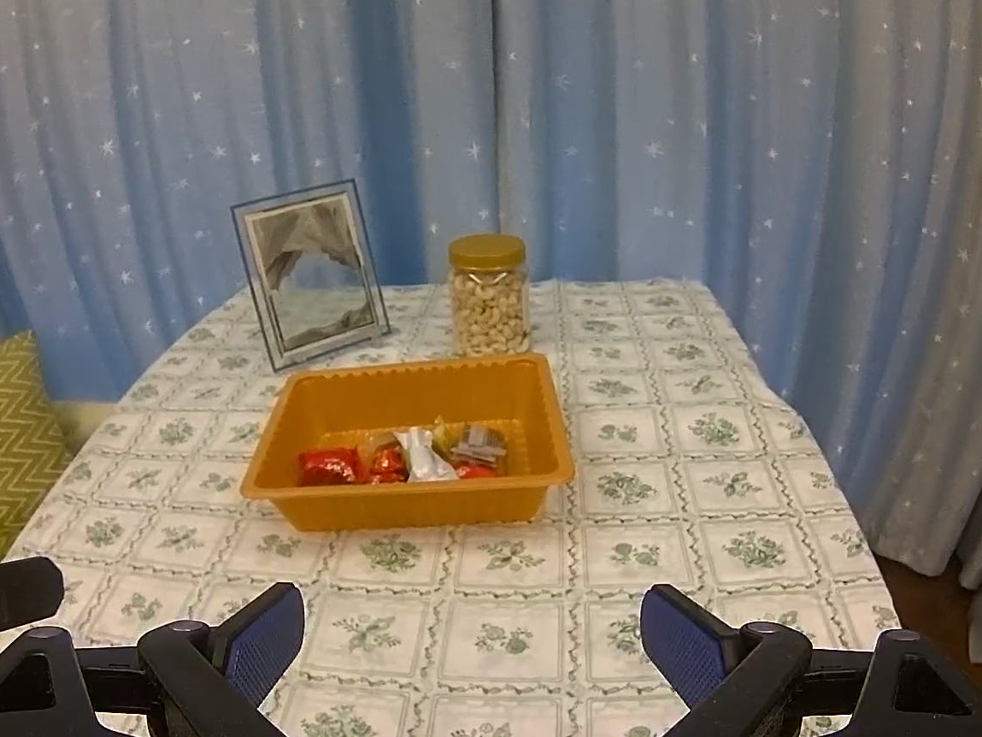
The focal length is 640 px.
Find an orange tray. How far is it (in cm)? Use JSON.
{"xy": [415, 508], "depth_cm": 51.9}
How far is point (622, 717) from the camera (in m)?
0.371
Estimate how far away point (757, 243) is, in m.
1.010
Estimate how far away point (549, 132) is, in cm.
93.0
